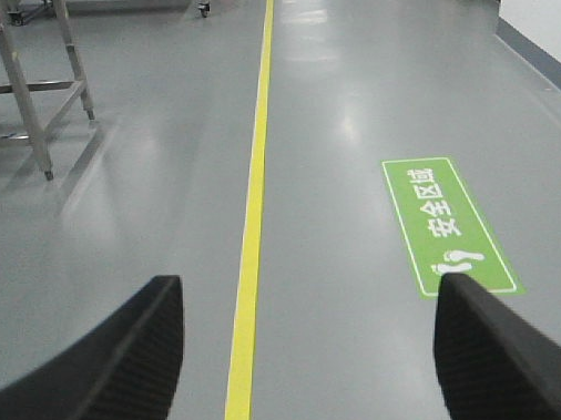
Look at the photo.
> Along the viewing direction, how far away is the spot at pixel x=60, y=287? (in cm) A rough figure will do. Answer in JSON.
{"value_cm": 167}
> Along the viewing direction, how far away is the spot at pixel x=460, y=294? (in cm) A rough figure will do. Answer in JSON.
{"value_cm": 11}
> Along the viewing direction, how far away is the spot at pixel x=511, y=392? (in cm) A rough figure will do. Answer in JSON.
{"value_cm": 8}
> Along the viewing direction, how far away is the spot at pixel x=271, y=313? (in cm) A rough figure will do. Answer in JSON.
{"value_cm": 151}
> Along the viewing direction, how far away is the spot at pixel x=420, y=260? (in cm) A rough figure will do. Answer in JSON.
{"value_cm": 163}
